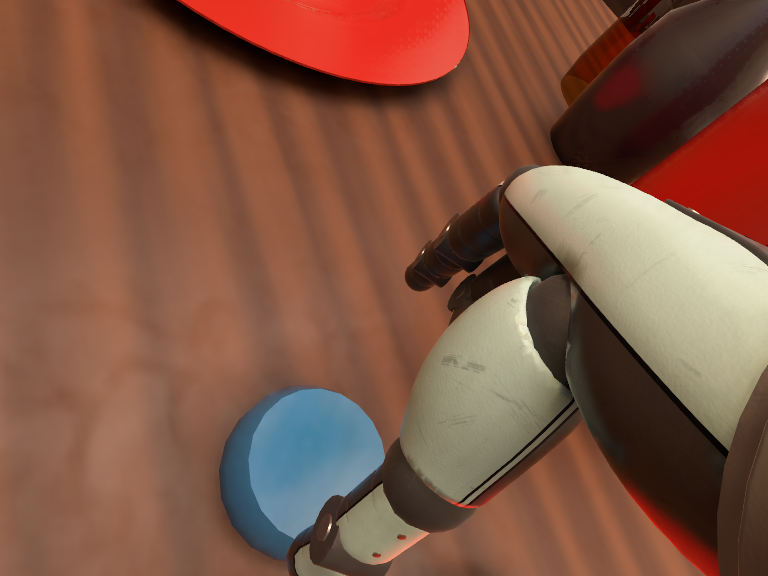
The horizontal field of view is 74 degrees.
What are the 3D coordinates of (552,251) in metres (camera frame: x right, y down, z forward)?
(0.032, -0.007, 0.095)

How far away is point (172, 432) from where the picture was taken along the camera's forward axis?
0.655ft

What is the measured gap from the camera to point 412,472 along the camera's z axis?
10.4 centimetres

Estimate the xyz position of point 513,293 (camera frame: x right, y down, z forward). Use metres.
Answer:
(0.023, 0.001, 0.091)

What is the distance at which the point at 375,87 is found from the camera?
1.237 feet

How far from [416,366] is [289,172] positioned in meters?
0.133

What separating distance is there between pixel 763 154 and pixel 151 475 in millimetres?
307

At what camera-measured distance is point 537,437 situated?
0.294 feet

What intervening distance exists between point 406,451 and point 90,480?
136 millimetres

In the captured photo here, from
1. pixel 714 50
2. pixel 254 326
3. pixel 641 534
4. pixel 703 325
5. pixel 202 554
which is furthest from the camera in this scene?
pixel 714 50

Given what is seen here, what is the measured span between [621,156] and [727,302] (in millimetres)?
429

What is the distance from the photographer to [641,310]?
0.069m

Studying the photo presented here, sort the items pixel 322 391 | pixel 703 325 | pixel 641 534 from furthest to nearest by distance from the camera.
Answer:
1. pixel 641 534
2. pixel 322 391
3. pixel 703 325

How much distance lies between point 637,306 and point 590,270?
1.3cm

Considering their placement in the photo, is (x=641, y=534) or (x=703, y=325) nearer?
(x=703, y=325)

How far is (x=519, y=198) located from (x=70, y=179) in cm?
20.3

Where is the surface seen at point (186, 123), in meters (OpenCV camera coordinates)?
(-0.106, -0.088, 0.272)

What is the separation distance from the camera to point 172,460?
19.5 cm

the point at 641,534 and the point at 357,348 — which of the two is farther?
the point at 641,534

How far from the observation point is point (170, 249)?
9.22 inches

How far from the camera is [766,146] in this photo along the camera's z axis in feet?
0.800

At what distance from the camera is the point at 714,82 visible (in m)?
0.379

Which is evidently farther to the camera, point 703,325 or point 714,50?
point 714,50
